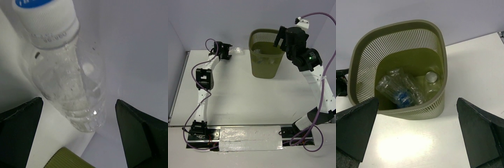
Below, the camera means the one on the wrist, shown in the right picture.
hey which is further back, the blue label located at (x=398, y=93) or the pale cap located at (x=430, y=77)

pale cap

Please work out how wide the pale cap located at (x=430, y=77) is. [inches] Just the number.

2.1

Let me check the distance from the blue label located at (x=398, y=93) to the pale cap located at (x=430, y=77). [inches] Just the number.

6.4

